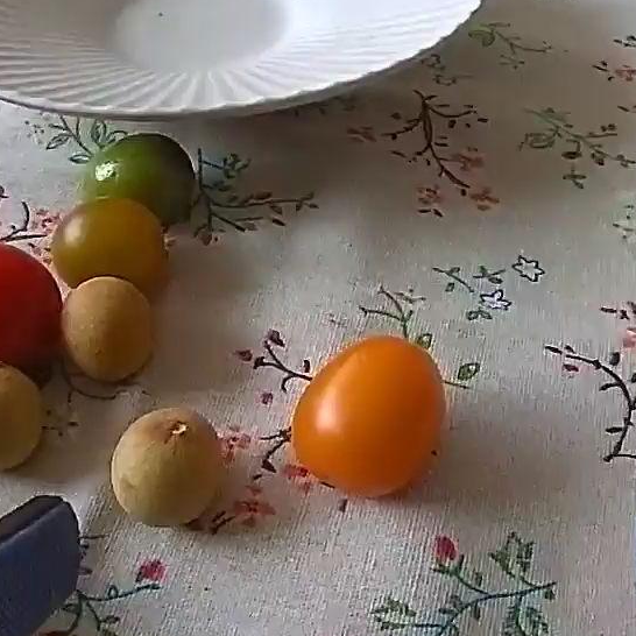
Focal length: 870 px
Tell me the width of the orange tomato at [368, 415] in the real world. (Unit: cm) Just the number.
Answer: 3.1
Depth to the orange tomato at [368, 415], please. (Unit: cm) Just the number.
Answer: 18.3
